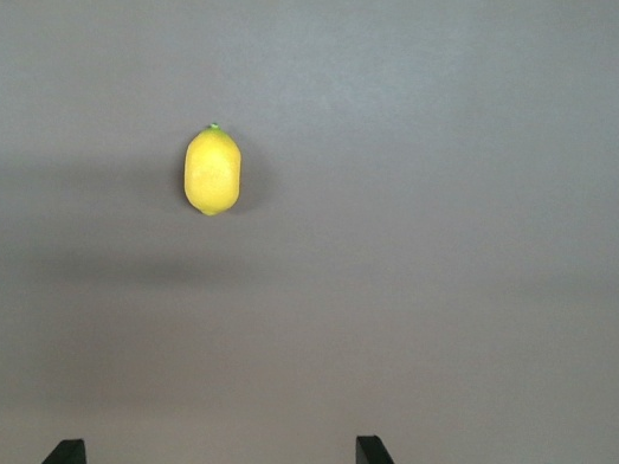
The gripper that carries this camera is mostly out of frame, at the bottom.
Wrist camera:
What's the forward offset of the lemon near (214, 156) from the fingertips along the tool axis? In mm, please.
309 millimetres.
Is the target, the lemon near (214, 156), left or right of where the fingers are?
Left.
